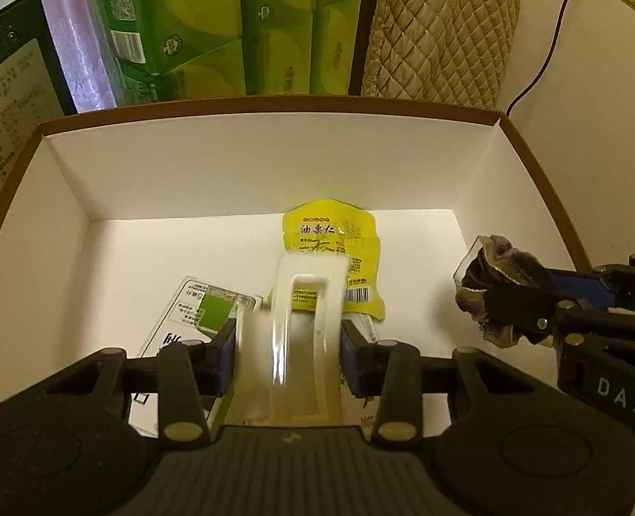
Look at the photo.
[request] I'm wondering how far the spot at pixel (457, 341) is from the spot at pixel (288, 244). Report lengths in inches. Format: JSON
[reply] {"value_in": 5.9}
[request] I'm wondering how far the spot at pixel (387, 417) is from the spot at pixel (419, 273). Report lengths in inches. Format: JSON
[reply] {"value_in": 9.1}
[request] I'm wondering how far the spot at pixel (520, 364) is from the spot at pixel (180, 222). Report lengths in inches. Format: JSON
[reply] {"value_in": 11.4}
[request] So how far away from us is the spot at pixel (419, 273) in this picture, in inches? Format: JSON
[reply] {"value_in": 11.4}
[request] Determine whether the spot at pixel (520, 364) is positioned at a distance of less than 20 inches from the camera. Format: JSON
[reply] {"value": true}
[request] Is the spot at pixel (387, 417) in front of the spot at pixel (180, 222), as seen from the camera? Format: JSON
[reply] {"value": true}
